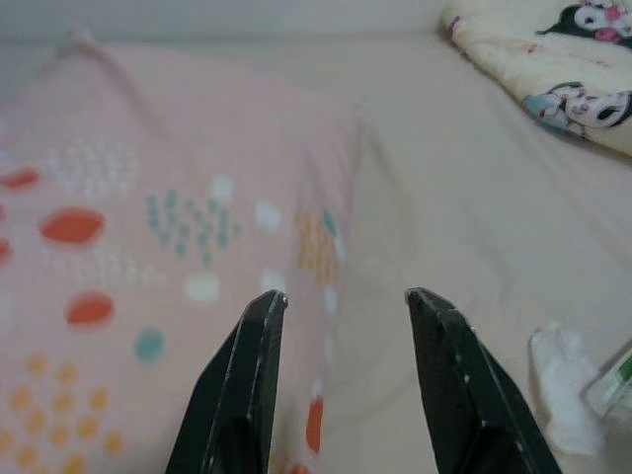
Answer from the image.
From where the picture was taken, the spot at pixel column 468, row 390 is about 71 mm away.
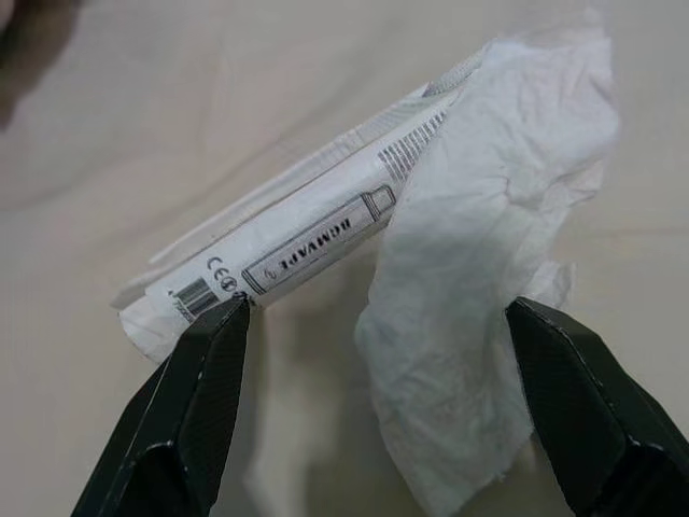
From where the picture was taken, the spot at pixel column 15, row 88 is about 189 mm away.
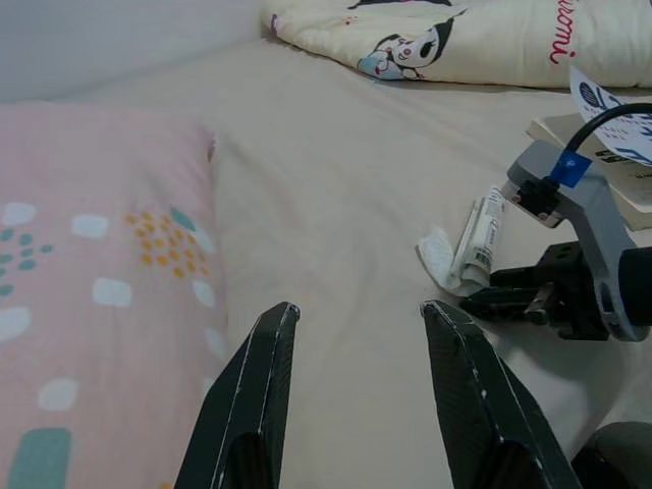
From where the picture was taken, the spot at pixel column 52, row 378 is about 166 mm away.
